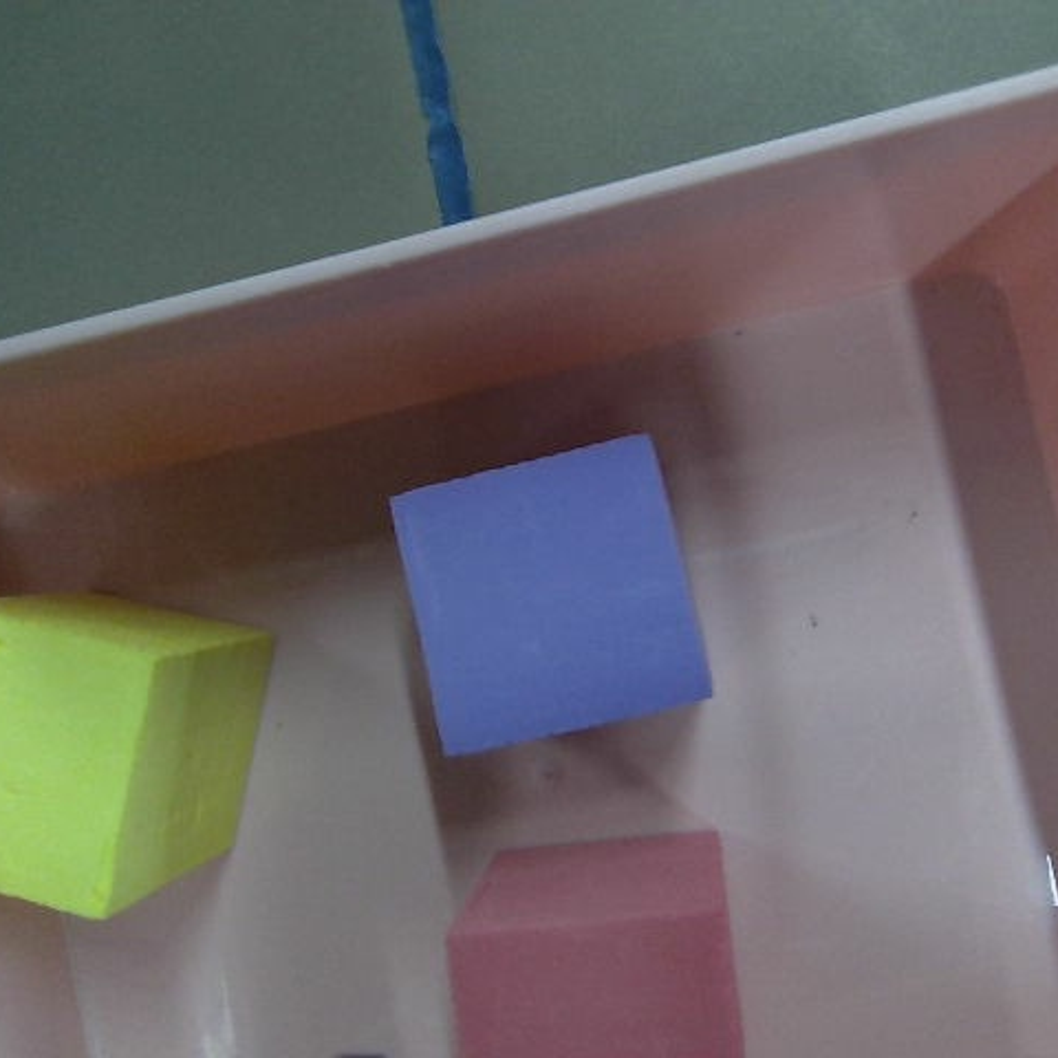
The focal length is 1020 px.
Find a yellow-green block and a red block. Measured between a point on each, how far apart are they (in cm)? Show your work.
Yellow-green block: pixel (76, 750), depth ≈ 23.5 cm
Red block: pixel (594, 948), depth ≈ 22.4 cm
Offset in the image plane ≈ 12.6 cm
Depth offset = 23.5 - 22.4 = 1.1 cm
Straight-line distance = √(offset in the image plane² + depth offset²) = √(12.6² + 1.1²) = 12.6 cm
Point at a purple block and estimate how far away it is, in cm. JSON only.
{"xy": [549, 589], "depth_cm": 22.6}
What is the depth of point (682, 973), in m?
0.222
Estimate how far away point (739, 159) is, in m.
0.183
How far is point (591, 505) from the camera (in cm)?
22.6
